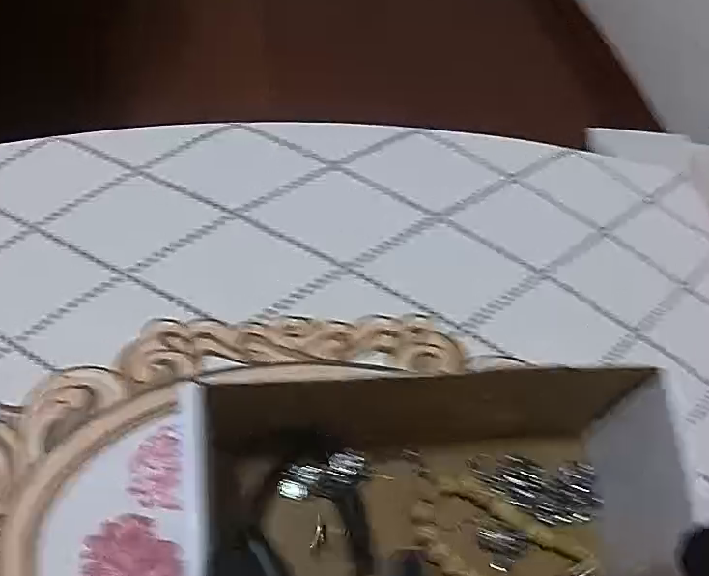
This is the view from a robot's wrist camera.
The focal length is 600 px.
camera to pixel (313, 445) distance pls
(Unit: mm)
223
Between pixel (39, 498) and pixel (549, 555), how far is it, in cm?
22.2
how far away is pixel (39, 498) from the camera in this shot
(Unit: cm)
20.9
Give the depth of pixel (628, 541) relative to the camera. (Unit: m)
0.215
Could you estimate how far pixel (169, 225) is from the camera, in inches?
11.4
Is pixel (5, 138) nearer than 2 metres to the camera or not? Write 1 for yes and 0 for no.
1
